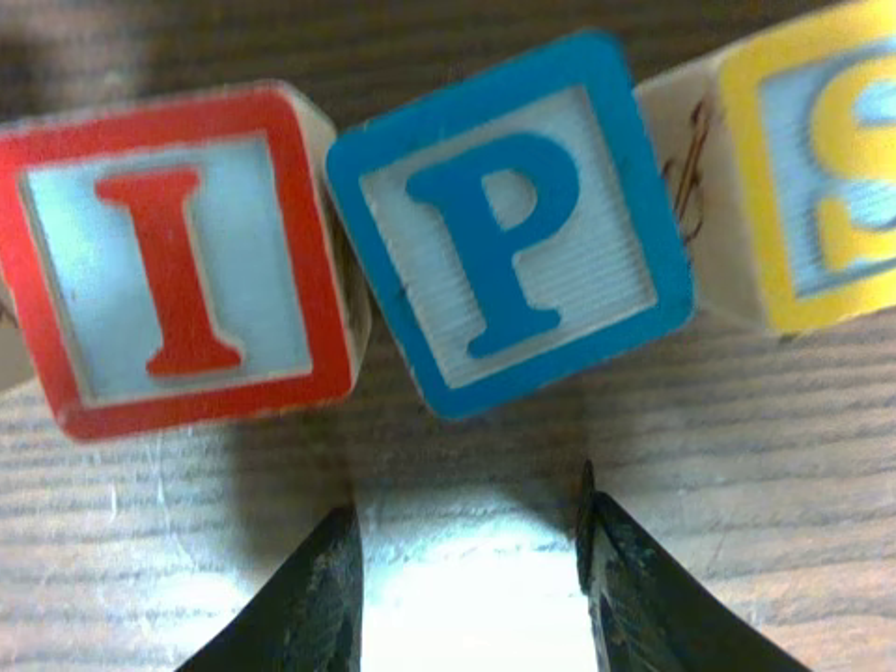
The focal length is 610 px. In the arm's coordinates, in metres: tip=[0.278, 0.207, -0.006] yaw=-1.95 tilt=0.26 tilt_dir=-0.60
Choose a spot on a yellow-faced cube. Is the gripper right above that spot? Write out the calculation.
Yellow-faced cube: pixel (842, 131)
Going straight down, the gripper lands at: (454, 543)
Error right in the picture: about 0.036 m
Error up in the picture: about 0.061 m
Picture right, in the arm's axes = (cos(yaw), sin(yaw)) = (cos(-1.95), sin(-1.95)) = (-0.370, -0.929)
Picture up, in the arm's axes = (-sin(yaw), cos(yaw)) = (0.929, -0.370)
Move = error right * picture right + error up * picture up = 0.036 * (-0.370, -0.929) + 0.061 * (0.929, -0.370) = (0.043, -0.056) m
New position = tip + move = (0.278, 0.207) + (0.043, -0.056) = (0.321, 0.151) m
Distance to move = sqrt(0.043^2 + (-0.056)^2) = 0.071 m
Lined up (within 0.02 m)? 0.071 >= 0.02, so no
